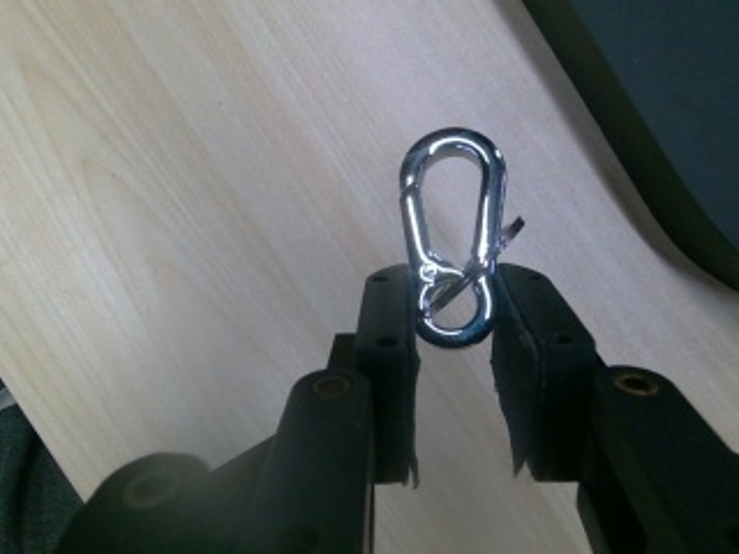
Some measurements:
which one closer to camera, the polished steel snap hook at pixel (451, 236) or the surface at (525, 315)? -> the surface at (525, 315)
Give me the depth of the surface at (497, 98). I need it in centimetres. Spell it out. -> sixteen centimetres
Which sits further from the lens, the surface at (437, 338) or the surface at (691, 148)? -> the surface at (691, 148)
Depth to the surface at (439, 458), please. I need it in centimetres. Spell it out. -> seventeen centimetres
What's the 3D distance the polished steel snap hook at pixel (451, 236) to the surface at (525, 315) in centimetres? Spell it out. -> eight centimetres
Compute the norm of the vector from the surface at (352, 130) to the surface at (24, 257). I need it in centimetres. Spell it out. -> twelve centimetres
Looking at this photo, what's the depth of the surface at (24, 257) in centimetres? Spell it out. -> eighteen centimetres
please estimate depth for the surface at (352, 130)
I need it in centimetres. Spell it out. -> seventeen centimetres
